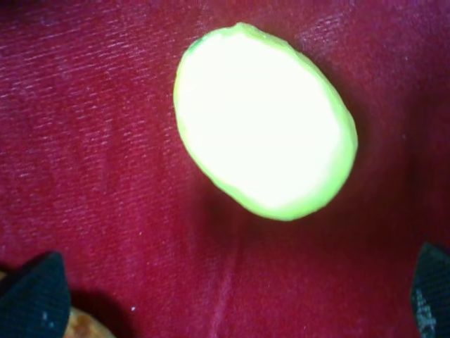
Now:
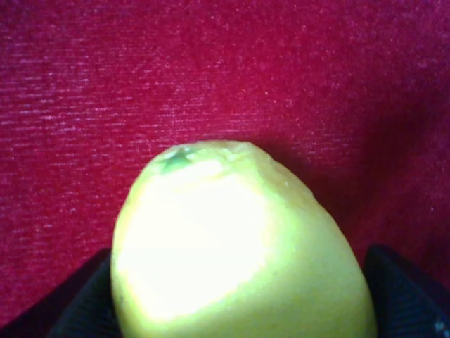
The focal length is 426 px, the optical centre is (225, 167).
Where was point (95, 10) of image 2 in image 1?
out of view
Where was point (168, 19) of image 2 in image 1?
out of view
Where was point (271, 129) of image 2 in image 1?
[275, 25]
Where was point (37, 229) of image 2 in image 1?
[133, 128]
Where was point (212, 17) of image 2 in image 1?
out of view
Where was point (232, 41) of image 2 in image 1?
out of view
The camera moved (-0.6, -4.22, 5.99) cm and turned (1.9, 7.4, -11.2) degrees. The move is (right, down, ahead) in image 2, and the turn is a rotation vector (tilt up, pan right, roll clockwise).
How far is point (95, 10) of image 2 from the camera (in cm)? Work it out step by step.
In image 1: out of view, so can't triangulate
Depth ≈ 12.6 cm
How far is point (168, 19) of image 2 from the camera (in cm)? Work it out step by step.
In image 1: out of view, so can't triangulate
Depth ≈ 12.9 cm
